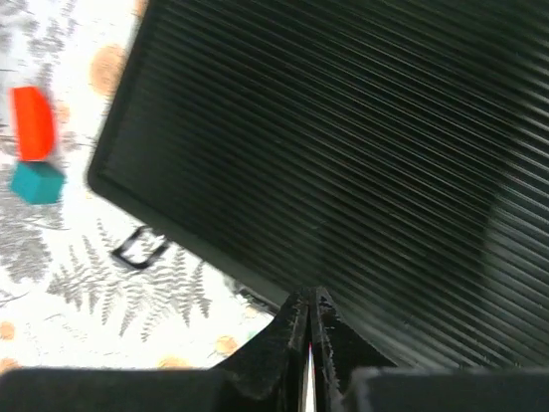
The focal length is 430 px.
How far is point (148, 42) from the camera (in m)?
0.23
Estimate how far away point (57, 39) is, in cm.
32.7
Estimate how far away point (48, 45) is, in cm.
33.0
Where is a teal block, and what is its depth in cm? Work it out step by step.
Location: (37, 183)
Edges: (31, 203), (43, 163)
Span in the image = √((43 − 31)² + (203 − 163)²) = 42 px
Physical span ≈ 3.3 cm
Distance = focal length × physical span ÷ span in the image = 430 × 3.3 ÷ 42 = 33.8 cm
